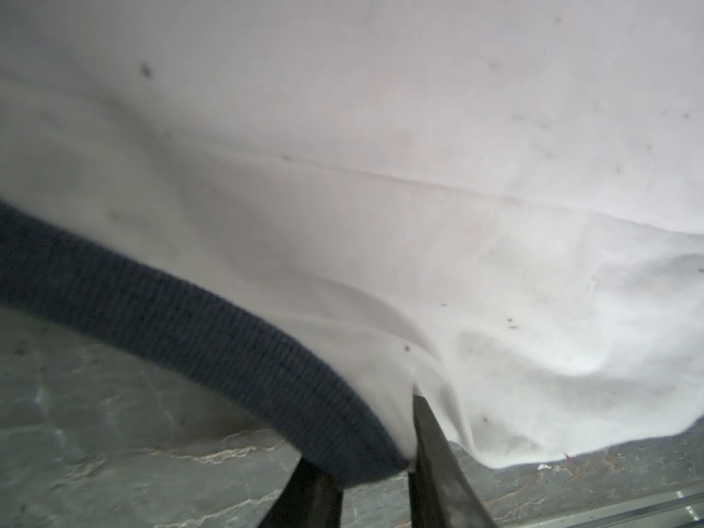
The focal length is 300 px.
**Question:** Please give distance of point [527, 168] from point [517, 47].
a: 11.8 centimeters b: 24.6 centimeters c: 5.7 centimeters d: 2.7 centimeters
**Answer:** d

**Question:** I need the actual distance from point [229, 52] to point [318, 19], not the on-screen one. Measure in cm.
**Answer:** 2.0 centimeters.

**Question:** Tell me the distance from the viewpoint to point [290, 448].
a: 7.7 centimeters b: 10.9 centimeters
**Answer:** b

